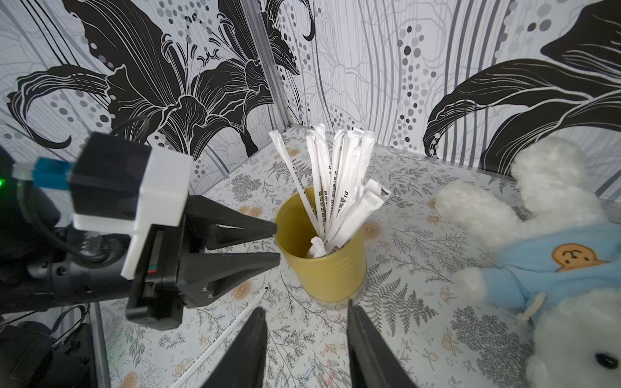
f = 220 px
Q: Looking at the image, does the mustard-yellow cup sit to the right of the end effector?
A: Yep.
Q: How much further along its pointing direction must the tool tip go to reach the level of the blue shirt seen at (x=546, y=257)? No need to be exact.
A: Estimated 13 centimetres.
Q: Compute the distance along the gripper's forward axis from the finger tips to the mustard-yellow cup. No need to be exact.
A: 13 centimetres along the approach axis.
